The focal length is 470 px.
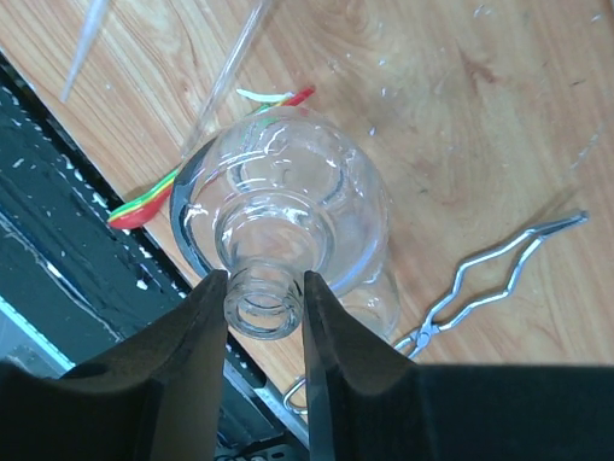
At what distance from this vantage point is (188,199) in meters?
0.163

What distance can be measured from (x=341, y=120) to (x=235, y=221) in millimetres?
109

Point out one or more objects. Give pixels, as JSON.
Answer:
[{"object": "round clear glass flask", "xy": [284, 210]}]

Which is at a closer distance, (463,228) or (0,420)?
(0,420)

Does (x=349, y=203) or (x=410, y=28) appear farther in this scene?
(x=410, y=28)

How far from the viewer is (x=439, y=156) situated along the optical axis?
24.6 cm

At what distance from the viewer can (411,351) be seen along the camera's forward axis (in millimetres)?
315

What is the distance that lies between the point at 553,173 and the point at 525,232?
0.035m

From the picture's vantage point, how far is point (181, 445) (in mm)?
76

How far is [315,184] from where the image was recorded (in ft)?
0.525

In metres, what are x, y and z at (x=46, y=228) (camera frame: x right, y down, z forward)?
(-0.165, -0.001, 0.288)

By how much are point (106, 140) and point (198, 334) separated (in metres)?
0.199

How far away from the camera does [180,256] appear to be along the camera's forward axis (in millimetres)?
292

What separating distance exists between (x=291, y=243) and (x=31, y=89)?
19.0 cm

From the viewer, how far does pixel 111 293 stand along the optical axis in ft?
1.022

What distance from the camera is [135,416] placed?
0.173ft

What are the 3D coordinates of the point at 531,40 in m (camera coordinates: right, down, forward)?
(0.102, -0.086, 0.214)

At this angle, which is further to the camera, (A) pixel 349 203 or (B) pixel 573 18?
(B) pixel 573 18
